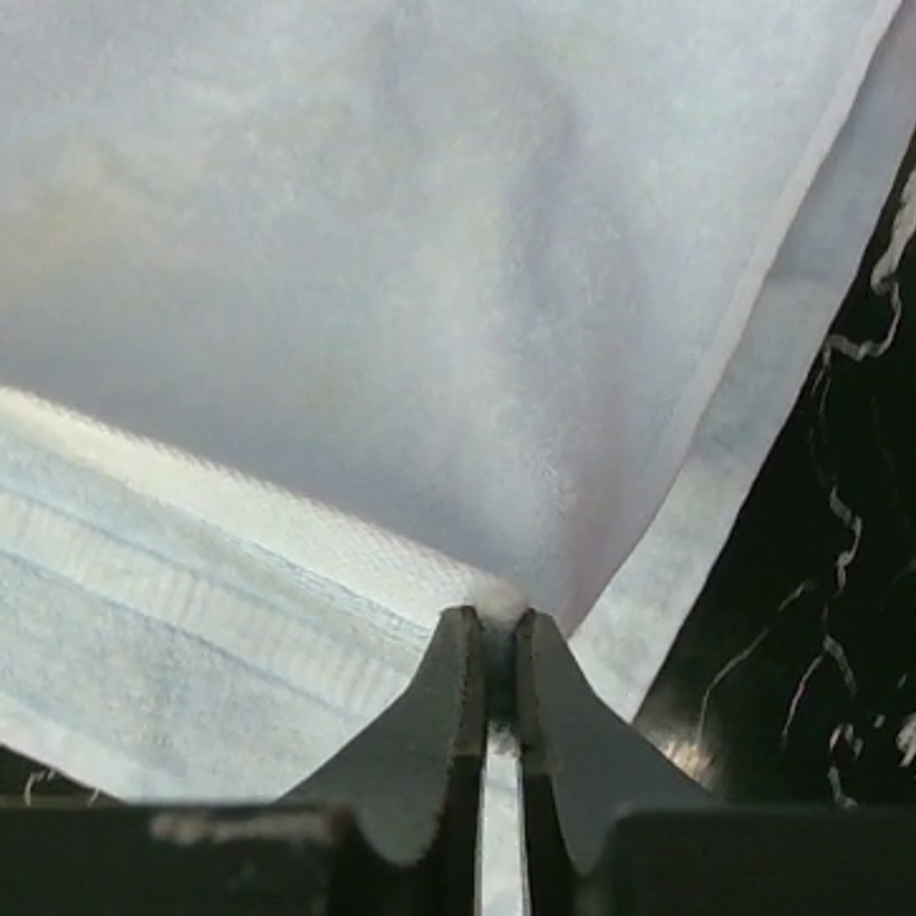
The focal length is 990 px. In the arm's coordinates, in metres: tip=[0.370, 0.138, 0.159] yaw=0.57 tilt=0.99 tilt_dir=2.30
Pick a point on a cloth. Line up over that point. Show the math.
Cloth: at (445, 215)
Where the gripper would land: (503, 634)
Offset right in the picture ≈ -0.046 m
Offset up in the picture ≈ 0.114 m
Picture right, in the arm's axes = (cos(yaw), sin(yaw)) = (cos(0.57), sin(0.57)) = (0.842, 0.540)
Picture up, in the arm's axes = (-sin(yaw), cos(yaw)) = (-0.540, 0.842)
Move = offset right · picture right + offset up · picture up = -0.046 · (0.842, 0.540) + 0.114 · (-0.540, 0.842) = (-0.100, 0.071) m
Target = tip + move = (0.370, 0.138) + (-0.100, 0.071) = (0.270, 0.209) m
Distance to move = √((-0.100)² + 0.071²) = 0.123 m
Lined up before the move (within 0.02 m)? 0.123 ≥ 0.02, so no
